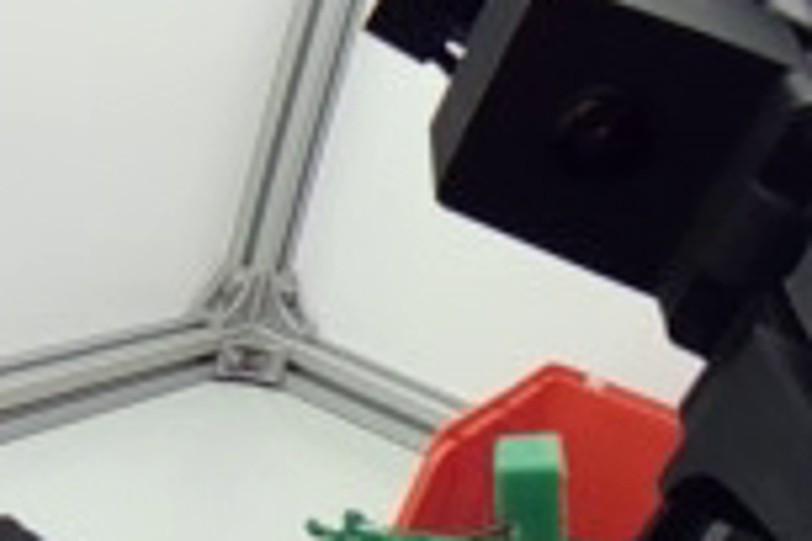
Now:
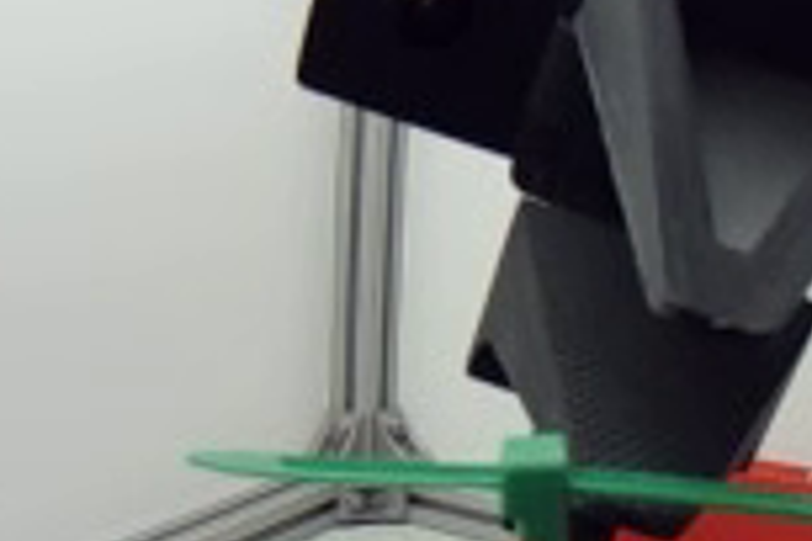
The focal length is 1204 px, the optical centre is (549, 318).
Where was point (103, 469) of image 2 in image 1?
[4, 281]
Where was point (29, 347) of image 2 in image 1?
out of view
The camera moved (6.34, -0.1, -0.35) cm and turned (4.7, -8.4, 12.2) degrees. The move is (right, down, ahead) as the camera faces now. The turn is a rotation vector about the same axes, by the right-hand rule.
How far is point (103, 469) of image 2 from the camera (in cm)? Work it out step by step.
In image 1: (4, 281)
Lens distortion: too large to triangulate
Depth ~ 74.8 cm
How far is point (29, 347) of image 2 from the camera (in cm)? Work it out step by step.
In image 1: out of view, so can't triangulate
Depth ~ 68.0 cm
